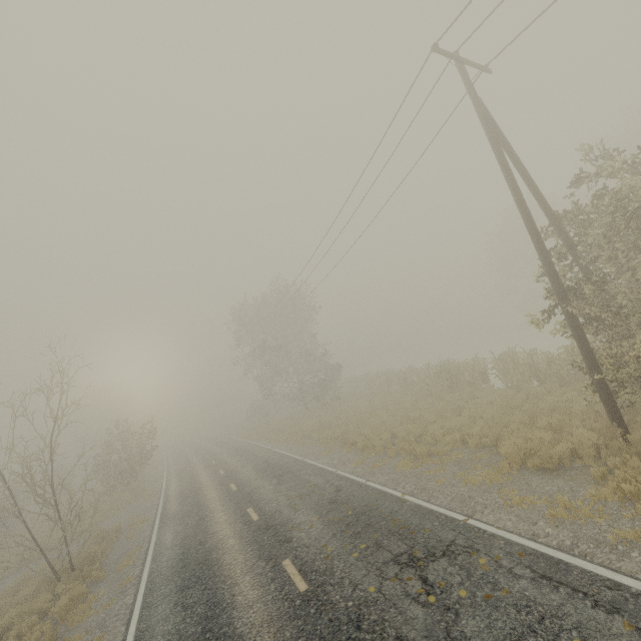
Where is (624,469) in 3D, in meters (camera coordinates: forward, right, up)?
(6.65, 6.31, -3.09)

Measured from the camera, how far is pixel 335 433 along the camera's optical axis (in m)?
19.5

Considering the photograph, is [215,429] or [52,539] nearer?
[52,539]

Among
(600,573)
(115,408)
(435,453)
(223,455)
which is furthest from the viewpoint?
(115,408)

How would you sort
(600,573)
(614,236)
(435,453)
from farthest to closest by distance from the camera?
(435,453), (614,236), (600,573)

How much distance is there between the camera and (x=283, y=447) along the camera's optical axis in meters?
22.4

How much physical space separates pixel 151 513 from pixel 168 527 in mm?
5140

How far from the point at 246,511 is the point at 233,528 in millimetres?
1121

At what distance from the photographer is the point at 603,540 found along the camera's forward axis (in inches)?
219

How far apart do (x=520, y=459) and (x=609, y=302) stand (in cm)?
570

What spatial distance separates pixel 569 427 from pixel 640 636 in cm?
714

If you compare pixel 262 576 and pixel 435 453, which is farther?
pixel 435 453

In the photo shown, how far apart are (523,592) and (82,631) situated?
36.7ft

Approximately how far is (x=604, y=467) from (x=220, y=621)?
8898 millimetres

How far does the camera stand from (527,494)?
7566 millimetres

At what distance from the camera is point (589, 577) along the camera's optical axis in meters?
4.80

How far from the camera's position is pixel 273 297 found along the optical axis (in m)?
31.7

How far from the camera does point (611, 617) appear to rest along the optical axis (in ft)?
13.5

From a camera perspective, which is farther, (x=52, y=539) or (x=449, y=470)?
(x=52, y=539)

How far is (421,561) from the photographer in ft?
20.6

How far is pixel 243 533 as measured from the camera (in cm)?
1040
